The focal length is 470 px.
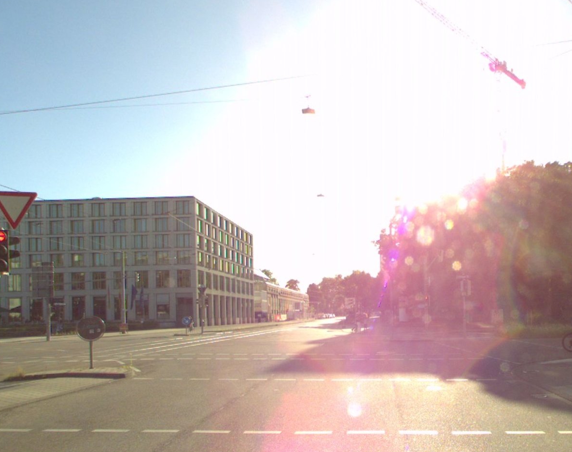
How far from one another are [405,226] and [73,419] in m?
43.8

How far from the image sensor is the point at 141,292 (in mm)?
81341

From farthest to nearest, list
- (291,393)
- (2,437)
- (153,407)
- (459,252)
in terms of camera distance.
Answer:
(459,252) → (291,393) → (153,407) → (2,437)

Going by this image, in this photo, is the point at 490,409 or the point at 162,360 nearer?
the point at 490,409

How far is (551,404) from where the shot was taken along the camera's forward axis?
692 cm

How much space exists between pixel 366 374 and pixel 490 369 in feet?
12.3

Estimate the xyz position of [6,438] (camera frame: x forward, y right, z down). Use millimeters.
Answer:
(6452, -3551, 2746)

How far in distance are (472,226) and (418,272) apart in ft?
26.4

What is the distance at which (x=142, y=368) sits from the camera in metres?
14.3

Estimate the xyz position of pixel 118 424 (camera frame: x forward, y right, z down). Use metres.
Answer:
(6.94, -2.37, 2.83)

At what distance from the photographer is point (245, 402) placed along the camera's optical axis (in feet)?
27.1

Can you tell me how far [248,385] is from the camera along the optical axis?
10243 millimetres

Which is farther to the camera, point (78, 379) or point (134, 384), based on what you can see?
point (78, 379)

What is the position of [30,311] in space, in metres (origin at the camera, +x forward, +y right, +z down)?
(87.69, -42.23, 15.09)

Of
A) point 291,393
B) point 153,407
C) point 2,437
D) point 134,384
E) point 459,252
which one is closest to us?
point 2,437

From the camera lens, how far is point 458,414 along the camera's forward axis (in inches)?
256

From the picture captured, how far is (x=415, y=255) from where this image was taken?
44379mm

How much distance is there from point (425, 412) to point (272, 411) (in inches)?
98.0

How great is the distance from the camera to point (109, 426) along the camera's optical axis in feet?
22.4

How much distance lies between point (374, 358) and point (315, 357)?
7.34 feet

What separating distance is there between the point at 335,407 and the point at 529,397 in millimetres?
3712

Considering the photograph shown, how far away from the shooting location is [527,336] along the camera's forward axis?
21.5m

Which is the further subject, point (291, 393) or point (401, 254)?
point (401, 254)
